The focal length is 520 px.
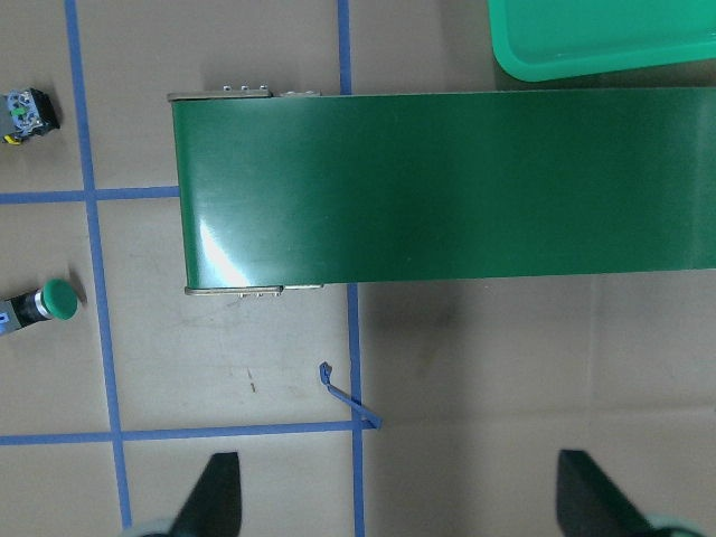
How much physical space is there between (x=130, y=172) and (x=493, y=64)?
1.145 feet

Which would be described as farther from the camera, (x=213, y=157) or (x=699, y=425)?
(x=699, y=425)

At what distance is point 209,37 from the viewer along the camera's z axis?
1.517ft

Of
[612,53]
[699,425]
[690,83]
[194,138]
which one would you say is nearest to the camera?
[194,138]

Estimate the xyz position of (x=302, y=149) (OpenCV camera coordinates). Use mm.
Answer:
(-48, -94, 409)

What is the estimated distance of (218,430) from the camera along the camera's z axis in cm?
51.8

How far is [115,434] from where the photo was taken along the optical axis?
51.5cm

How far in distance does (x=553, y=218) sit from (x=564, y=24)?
190mm

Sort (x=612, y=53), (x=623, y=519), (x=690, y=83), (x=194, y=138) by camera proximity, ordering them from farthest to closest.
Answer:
(x=690, y=83) > (x=612, y=53) > (x=194, y=138) > (x=623, y=519)

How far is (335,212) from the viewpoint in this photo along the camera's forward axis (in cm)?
41.7

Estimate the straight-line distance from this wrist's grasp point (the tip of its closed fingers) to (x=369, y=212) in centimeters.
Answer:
27.7

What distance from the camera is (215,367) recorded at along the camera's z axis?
508 mm

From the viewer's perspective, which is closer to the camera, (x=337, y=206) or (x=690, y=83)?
(x=337, y=206)

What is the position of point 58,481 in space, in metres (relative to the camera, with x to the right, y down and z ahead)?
(-0.307, 0.216, 0.520)

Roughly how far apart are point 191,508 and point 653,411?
547 millimetres

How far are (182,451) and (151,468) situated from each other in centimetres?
3.7

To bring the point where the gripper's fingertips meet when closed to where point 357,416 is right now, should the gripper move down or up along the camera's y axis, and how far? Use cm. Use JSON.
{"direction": "down", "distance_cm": 9.1}

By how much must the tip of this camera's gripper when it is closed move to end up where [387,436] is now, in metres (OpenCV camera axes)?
(0.013, 0.113, 0.366)

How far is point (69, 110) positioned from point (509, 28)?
40.5 cm

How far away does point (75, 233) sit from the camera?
1.586 feet

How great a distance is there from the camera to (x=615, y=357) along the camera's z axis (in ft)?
1.715

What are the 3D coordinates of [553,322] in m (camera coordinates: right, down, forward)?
(0.189, 0.055, 0.515)

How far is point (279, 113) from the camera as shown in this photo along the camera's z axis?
0.404m

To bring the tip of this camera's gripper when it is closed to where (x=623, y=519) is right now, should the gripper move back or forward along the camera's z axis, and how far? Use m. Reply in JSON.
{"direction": "back", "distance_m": 0.050}

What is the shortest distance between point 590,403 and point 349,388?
24.7cm

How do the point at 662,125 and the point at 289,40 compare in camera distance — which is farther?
the point at 289,40

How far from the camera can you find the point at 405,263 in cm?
42.4
